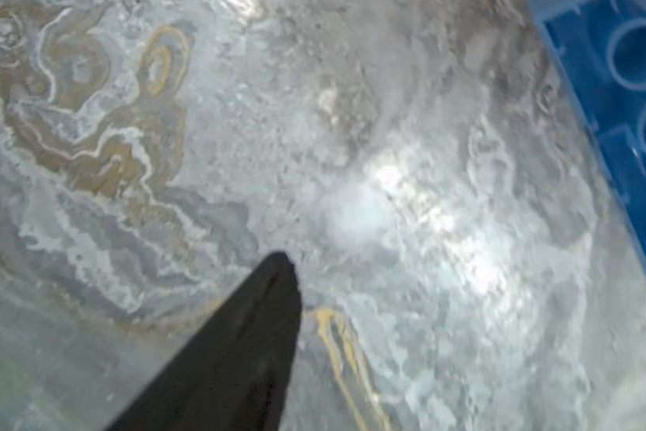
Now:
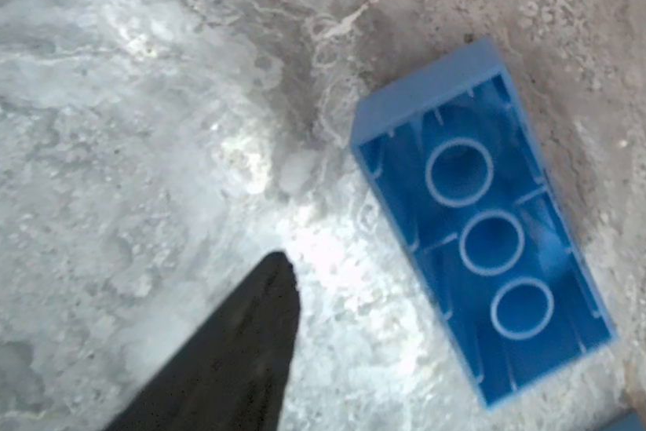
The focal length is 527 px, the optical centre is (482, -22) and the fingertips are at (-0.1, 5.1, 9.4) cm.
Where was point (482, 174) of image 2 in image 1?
out of view
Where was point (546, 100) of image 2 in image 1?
out of view
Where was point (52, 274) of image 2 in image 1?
[263, 141]
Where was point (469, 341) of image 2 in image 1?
[645, 228]
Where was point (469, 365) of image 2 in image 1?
[644, 252]
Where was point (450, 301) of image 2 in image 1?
[627, 186]
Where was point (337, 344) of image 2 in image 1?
[516, 222]
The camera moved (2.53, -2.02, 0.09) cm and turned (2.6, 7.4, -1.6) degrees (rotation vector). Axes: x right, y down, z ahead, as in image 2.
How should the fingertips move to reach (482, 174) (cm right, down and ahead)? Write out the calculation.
In image 1: out of view, so can't triangulate
Estimated depth ≈ 10.0 cm
Right of the camera ≈ 0.0 cm
Down from the camera ≈ 3.5 cm
From the fingertips = (right, down, depth) - fingertips = (0.0, 3.5, 10.0) - (-0.1, 5.1, 9.4) = (0.1, -1.6, 0.6) cm
Between the fingers? maybe
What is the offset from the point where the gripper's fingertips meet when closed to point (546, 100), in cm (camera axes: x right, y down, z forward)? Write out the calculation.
In image 1: out of view, so can't triangulate
Estimated depth ≈ 12.5 cm
Right of the camera ≈ 1.5 cm
Down from the camera ≈ 2.7 cm
From the fingertips = (right, down, depth) - fingertips = (1.5, 2.7, 12.5) - (-0.1, 5.1, 9.4) = (1.6, -2.4, 3.1) cm
Between the fingers? no
